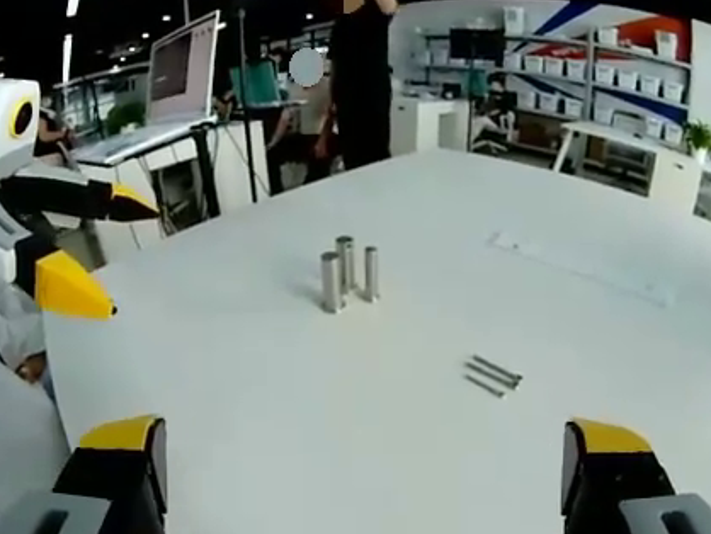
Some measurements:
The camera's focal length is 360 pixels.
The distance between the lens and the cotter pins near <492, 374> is 11.7 inches.
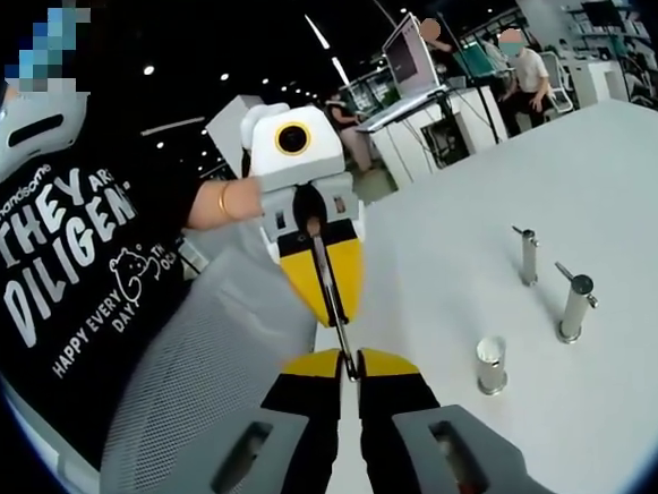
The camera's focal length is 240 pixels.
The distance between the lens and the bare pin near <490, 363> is 4.2 inches.
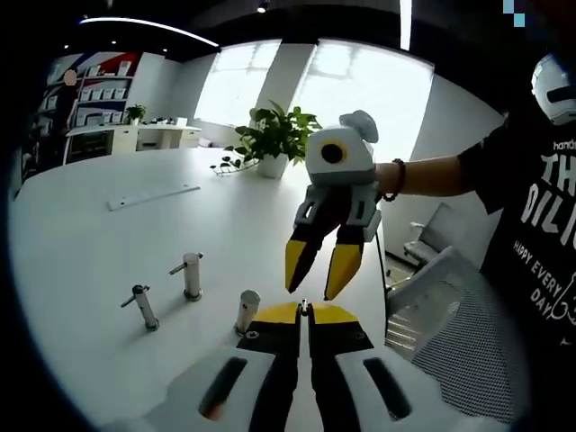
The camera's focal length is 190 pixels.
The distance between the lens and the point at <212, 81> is 119.7 inches.
